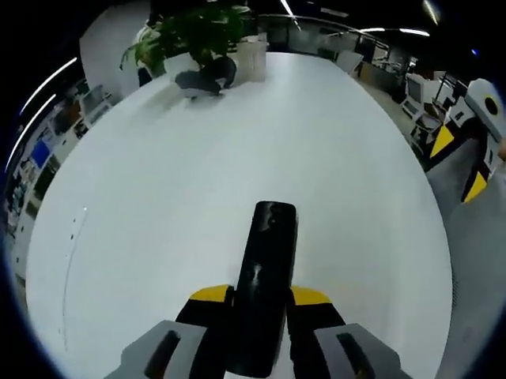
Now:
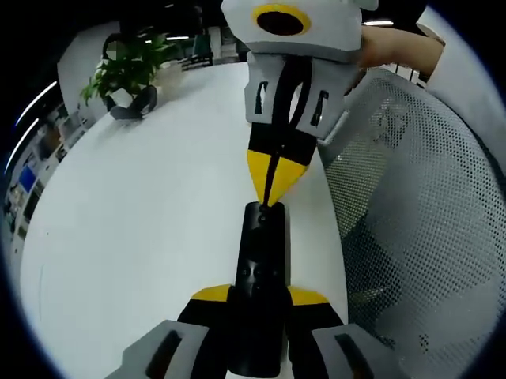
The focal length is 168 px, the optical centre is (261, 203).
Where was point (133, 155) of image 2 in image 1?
[244, 142]
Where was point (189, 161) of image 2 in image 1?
[353, 177]
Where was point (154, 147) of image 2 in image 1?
[281, 139]
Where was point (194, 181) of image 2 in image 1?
[373, 205]
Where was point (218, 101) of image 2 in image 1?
[321, 98]
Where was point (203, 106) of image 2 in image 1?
[309, 100]
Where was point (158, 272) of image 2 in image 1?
[369, 310]
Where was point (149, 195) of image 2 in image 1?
[326, 217]
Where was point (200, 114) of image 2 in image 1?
[316, 111]
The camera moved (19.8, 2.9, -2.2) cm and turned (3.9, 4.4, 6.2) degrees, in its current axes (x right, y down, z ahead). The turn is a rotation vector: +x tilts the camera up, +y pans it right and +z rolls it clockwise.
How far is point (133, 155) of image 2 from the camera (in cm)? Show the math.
Same point in image 1: (244, 142)
Lens distortion: too large to triangulate
Depth by eye ~ 24.1 cm
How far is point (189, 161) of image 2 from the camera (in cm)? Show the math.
Same point in image 1: (353, 177)
Lens distortion: too large to triangulate
Depth by eye ~ 21.6 cm
